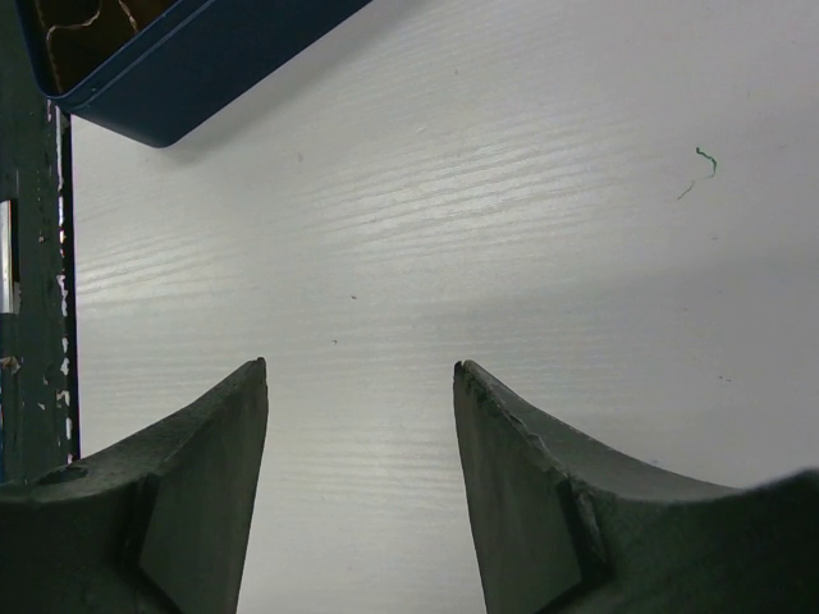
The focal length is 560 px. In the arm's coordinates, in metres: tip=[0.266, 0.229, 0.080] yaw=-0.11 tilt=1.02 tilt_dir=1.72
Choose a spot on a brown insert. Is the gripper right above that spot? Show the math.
Brown insert: at (86, 26)
Going straight down, the gripper lands at: (435, 365)
Offset right in the picture: about -0.153 m
Offset up in the picture: about 0.156 m
Picture right, in the arm's axes = (cos(yaw), sin(yaw)) = (cos(-0.11), sin(-0.11)) = (0.994, -0.110)
Picture up, in the arm's axes = (-sin(yaw), cos(yaw)) = (0.110, 0.994)
Move = offset right * picture right + offset up * picture up = -0.153 * (0.994, -0.110) + 0.156 * (0.110, 0.994) = (-0.135, 0.172) m
Target = tip + move = (0.266, 0.229) + (-0.135, 0.172) = (0.131, 0.401) m
Distance to move = sqrt((-0.135)^2 + 0.172^2) = 0.219 m
Lined up (within 0.02 m)? 0.219 >= 0.02, so no
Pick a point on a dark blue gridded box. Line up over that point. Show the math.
Dark blue gridded box: at (214, 44)
Going straight down, the gripper lands at: (435, 365)
Offset right in the picture: about -0.082 m
Offset up in the picture: about 0.133 m
Picture right, in the arm's axes = (cos(yaw), sin(yaw)) = (cos(-0.11), sin(-0.11)) = (0.994, -0.110)
Picture up, in the arm's axes = (-sin(yaw), cos(yaw)) = (0.110, 0.994)
Move = offset right * picture right + offset up * picture up = -0.082 * (0.994, -0.110) + 0.133 * (0.110, 0.994) = (-0.067, 0.141) m
Target = tip + move = (0.266, 0.229) + (-0.067, 0.141) = (0.199, 0.370) m
Distance to move = sqrt((-0.067)^2 + 0.141^2) = 0.156 m
Lined up to begin with (within 0.02 m)? 0.156 >= 0.02, so no
